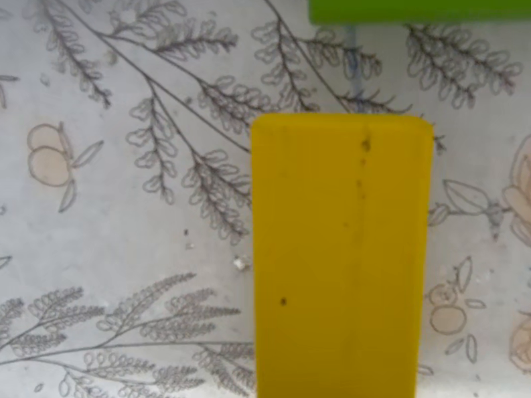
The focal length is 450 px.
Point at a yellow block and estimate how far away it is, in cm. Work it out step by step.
Location: (337, 335)
Edges: (256, 355), (416, 355)
Size in pixels = 416 - 256 = 160 px
True size ~ 2.8 cm
Distance = focal length * true size / size in pixels = 450 * 2.8 / 160 = 7.9 cm
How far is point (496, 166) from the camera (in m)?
0.10
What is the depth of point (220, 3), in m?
0.09
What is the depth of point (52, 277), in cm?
11.0
